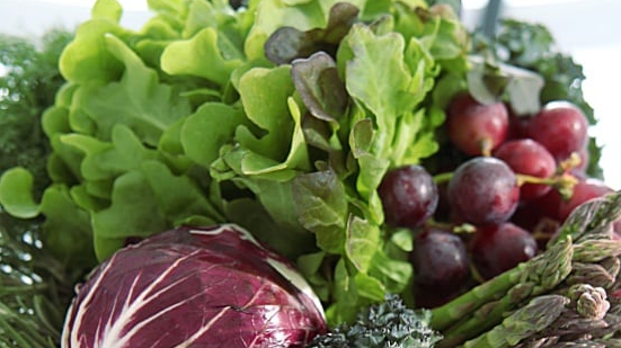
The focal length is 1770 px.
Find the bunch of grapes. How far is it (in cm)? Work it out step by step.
Location: (499, 196)
Edge pixels: (386, 217), (608, 185)
Apparent span = sqrt((608 - 386)^2 + (217 - 185)^2) = 224 px
Actual span: about 11.9 cm
Distance = focal length * actual span / apparent span = 1770 * 11.9 / 224 = 94.0 cm
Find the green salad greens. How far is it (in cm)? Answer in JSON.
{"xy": [259, 119], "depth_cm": 86.7}
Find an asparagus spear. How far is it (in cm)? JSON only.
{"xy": [549, 337], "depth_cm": 80.4}
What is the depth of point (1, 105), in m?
0.97
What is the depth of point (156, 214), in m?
0.90
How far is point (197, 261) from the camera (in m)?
0.82
